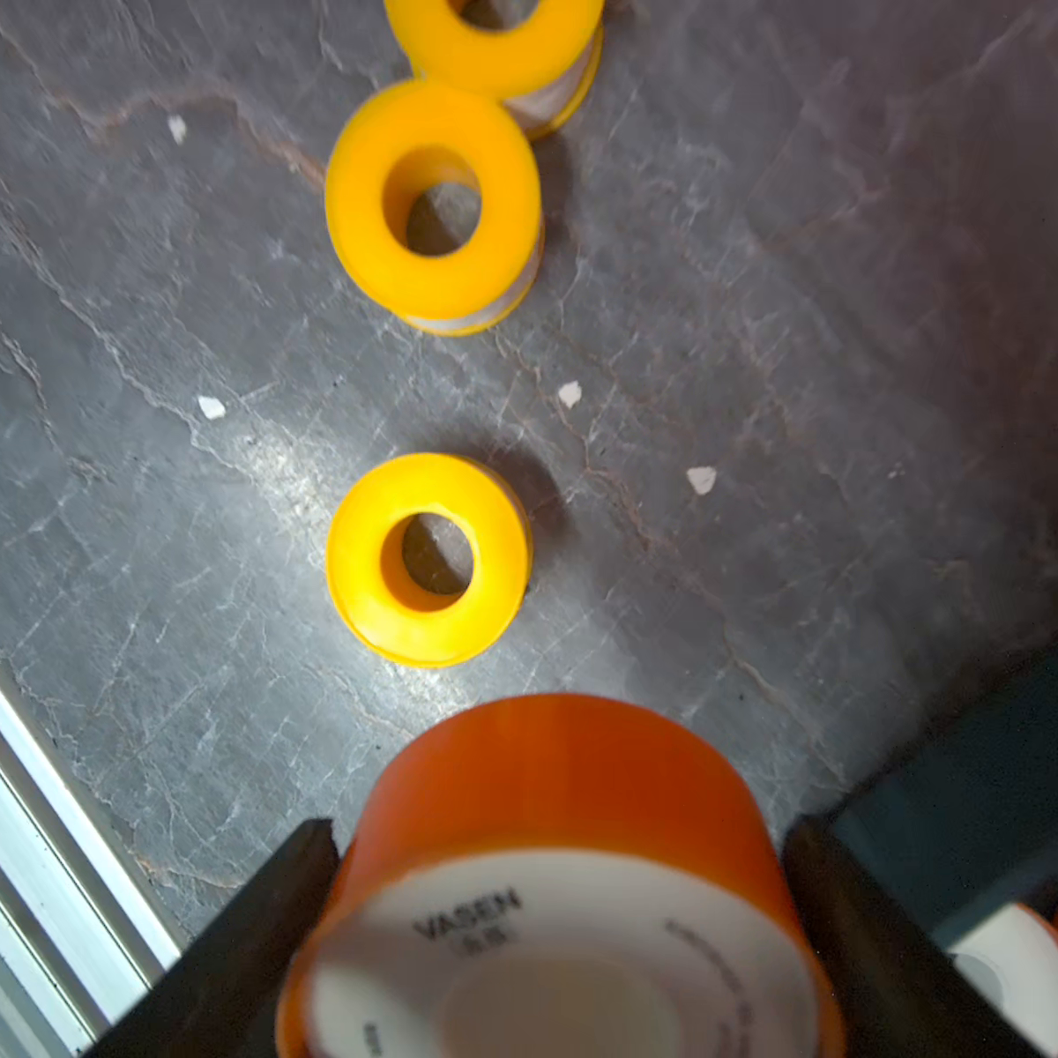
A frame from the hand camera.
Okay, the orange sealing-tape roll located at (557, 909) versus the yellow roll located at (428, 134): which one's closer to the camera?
orange sealing-tape roll

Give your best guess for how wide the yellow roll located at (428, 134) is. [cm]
5.8

